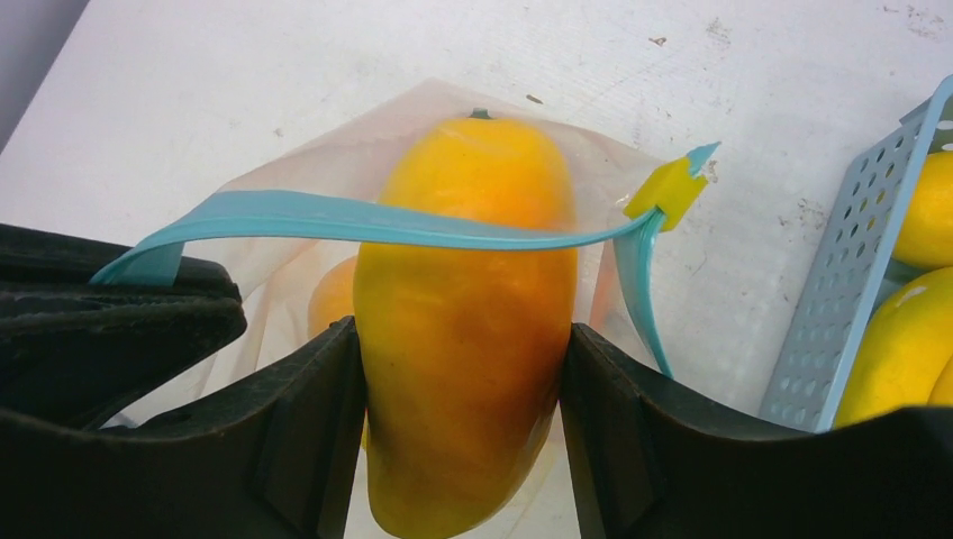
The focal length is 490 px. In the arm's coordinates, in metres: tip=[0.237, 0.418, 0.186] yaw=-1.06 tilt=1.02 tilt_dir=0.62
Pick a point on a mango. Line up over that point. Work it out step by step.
Mango: pixel (466, 326)
Spot straight below the gripper: (463, 328)
Offset right in the picture ≈ 0.009 m
Offset up in the picture ≈ 0.000 m
Picture right, in the arm's axes = (cos(yaw), sin(yaw)) = (cos(-1.06), sin(-1.06)) = (0.489, -0.872)
Picture up, in the arm's axes = (-sin(yaw), cos(yaw)) = (0.872, 0.489)
Move = offset right · picture right + offset up · picture up = 0.009 · (0.489, -0.872) + 0.000 · (0.872, 0.489) = (0.004, -0.008) m
Target = tip + move = (0.237, 0.418) + (0.004, -0.008) = (0.241, 0.410) m
Distance to move = √(0.004² + (-0.008)²) = 0.009 m
Already lined up (within 0.02 m)? 0.009 < 0.02, so yes
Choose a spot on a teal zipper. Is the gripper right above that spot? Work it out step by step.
Teal zipper: pixel (372, 220)
Spot straight below the gripper: (463, 328)
Offset right in the picture ≈ -0.005 m
Offset up in the picture ≈ 0.019 m
Picture right, in the arm's axes = (cos(yaw), sin(yaw)) = (cos(-1.06), sin(-1.06)) = (0.489, -0.872)
Picture up, in the arm's axes = (-sin(yaw), cos(yaw)) = (0.872, 0.489)
Move = offset right · picture right + offset up · picture up = -0.005 · (0.489, -0.872) + 0.019 · (0.872, 0.489) = (0.014, 0.014) m
Target = tip + move = (0.237, 0.418) + (0.014, 0.014) = (0.251, 0.432) m
Distance to move = √(0.014² + 0.014²) = 0.01980 m
Lined up (within 0.02 m)? 0.01980 < 0.02, so yes
